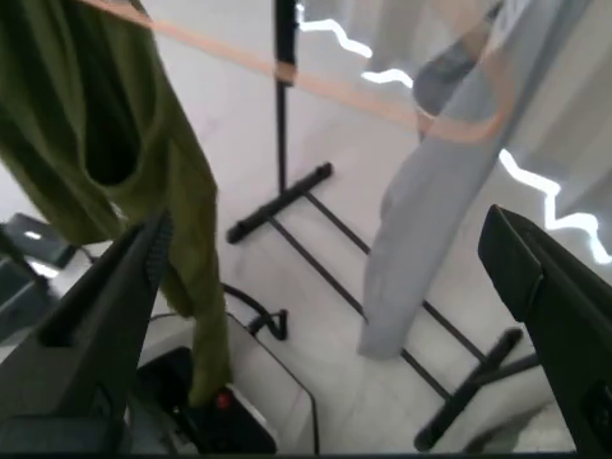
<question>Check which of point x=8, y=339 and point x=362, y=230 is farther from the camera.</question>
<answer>Point x=362, y=230</answer>
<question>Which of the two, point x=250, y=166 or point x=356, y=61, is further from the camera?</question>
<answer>Point x=356, y=61</answer>
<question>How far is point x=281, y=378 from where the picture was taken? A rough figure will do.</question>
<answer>79 centimeters</answer>
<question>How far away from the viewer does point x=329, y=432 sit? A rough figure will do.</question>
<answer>98 centimeters</answer>
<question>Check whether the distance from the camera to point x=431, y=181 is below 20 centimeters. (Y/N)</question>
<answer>N</answer>
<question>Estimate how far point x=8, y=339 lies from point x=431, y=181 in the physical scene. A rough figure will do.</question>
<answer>42 centimeters</answer>
